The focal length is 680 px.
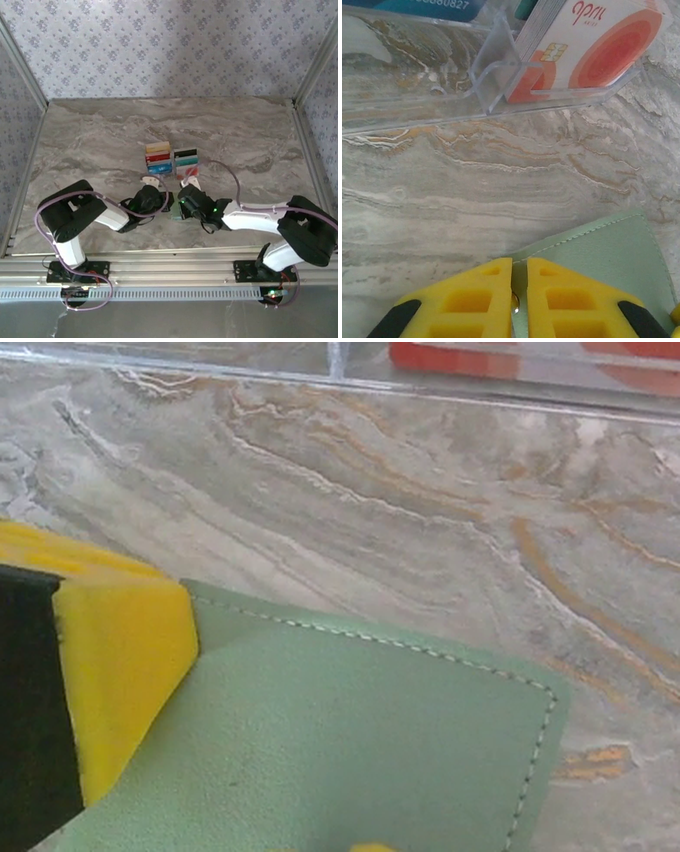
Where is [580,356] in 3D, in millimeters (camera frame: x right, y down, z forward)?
(48, -48, 140)

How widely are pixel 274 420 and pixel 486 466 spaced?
1.90 inches

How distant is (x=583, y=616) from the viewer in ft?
0.441

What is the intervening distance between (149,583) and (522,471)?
0.081 metres

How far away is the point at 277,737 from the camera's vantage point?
0.398 feet

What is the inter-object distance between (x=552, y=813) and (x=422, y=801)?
1.04 inches

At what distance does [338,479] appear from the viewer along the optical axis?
14.9 cm

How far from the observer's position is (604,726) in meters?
0.127

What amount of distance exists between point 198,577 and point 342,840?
2.49 inches

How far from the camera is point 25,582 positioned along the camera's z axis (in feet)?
0.283

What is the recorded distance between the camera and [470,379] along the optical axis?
153mm

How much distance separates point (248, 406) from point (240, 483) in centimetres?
1.9

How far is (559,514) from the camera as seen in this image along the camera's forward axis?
0.141m

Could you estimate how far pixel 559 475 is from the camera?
0.473 ft

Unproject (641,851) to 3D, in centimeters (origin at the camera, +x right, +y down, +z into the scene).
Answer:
(5.4, 4.5, 12.0)

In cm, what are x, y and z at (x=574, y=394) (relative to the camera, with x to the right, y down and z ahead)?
(5.0, -4.3, 14.9)

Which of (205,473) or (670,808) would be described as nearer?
(670,808)

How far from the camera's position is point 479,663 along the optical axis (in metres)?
0.123

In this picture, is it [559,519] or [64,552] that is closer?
[64,552]

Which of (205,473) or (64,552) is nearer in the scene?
(64,552)

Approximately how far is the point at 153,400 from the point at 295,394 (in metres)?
0.034
